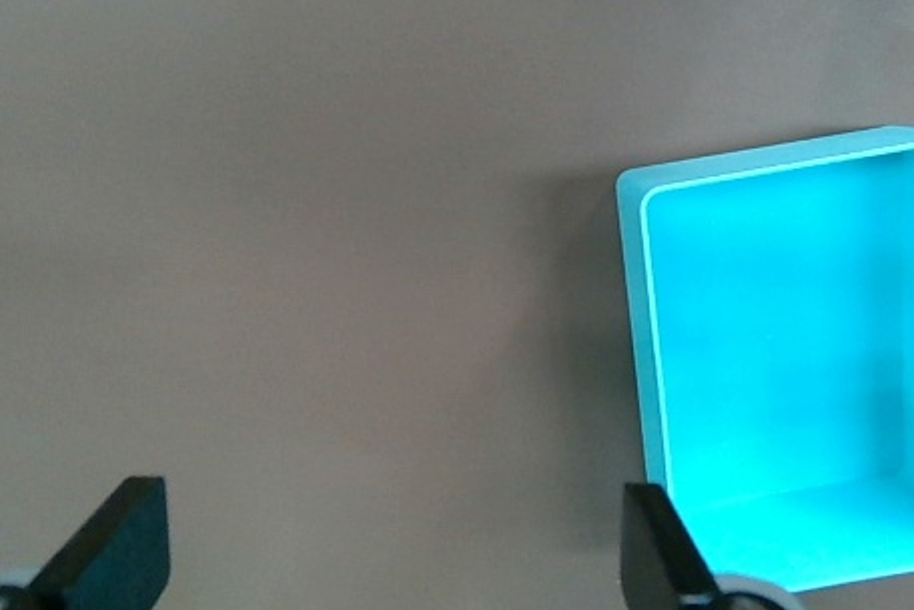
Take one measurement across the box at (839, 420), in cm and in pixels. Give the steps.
Actual span ≈ 32.7 cm
Endpoints: (810, 139), (856, 580)
Span in the image = √((856 − 810)² + (580 − 139)²) = 443 px
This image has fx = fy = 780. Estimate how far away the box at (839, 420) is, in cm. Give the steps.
Distance from the camera = focal length × actual span / span in the image = 780 × 32.7 / 443 = 57.6 cm
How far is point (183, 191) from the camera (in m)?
0.57
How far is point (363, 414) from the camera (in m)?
0.62
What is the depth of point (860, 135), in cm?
56.9
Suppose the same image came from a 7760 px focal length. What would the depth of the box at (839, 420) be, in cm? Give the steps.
Distance from the camera = focal length × actual span / span in the image = 7760 × 32.7 / 443 = 572.8 cm
